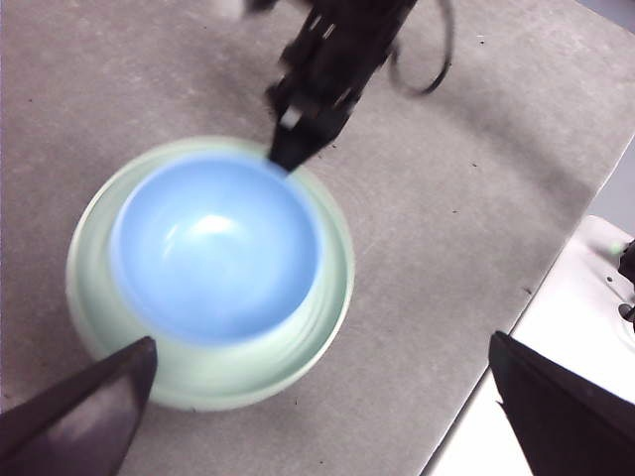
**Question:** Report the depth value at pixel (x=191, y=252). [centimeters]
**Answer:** The camera is 31.7 centimeters from pixel (x=191, y=252).

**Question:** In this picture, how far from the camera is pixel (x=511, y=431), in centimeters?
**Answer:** It's about 35.8 centimeters away.

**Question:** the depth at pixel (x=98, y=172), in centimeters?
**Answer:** 42.0 centimeters, roughly.

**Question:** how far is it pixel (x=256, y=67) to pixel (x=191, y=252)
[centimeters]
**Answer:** Around 31.2 centimeters.

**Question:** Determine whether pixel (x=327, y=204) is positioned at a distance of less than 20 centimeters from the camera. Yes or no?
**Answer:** no

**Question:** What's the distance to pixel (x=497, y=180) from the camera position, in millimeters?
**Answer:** Pixel (x=497, y=180) sits about 515 millimeters away.

